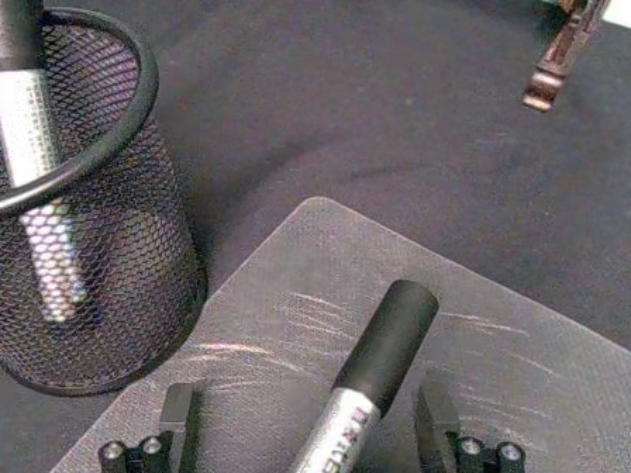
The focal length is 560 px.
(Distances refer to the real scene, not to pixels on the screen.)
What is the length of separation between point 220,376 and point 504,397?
3.80 inches

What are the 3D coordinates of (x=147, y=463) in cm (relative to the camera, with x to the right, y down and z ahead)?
(-4.1, 5.6, 13.5)

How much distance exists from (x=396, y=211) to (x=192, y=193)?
0.090 m

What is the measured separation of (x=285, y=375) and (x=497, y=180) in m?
0.131

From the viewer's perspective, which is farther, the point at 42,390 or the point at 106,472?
the point at 42,390

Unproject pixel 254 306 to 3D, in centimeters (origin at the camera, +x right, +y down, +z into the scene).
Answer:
(-2.3, 2.6, 20.9)

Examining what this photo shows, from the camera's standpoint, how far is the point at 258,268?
0.219 m

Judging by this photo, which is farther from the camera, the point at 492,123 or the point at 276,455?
the point at 492,123

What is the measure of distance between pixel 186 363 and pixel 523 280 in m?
0.131

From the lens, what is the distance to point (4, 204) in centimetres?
11.2

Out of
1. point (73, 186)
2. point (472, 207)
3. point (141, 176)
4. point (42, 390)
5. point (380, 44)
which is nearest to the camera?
point (73, 186)

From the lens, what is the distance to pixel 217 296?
0.692ft

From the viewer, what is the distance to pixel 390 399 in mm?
179

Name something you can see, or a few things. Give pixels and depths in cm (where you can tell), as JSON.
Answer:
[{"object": "marker", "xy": [362, 380], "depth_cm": 17.5}, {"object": "mesh pen holder", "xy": [19, 227]}]

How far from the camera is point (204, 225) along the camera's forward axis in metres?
0.233

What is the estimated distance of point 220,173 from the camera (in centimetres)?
25.2

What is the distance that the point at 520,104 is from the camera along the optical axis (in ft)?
0.936

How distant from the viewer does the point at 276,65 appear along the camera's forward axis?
304 millimetres
